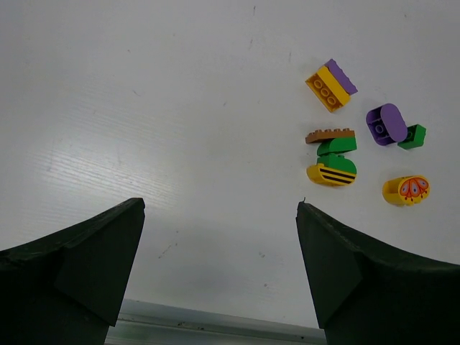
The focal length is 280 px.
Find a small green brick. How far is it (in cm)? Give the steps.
Position in the image: (414, 140)
Endpoints: (407, 149), (421, 126)
Size in pixels = √((421 - 407)² + (149 - 126)²) = 27 px
Actual size ≈ 4.1 cm
Depth = focal length · actual size / size in pixels = 280 · 4.1 / 27 = 42.5 cm
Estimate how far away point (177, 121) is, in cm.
36.7
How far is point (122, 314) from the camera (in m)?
0.330
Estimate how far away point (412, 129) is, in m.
0.453
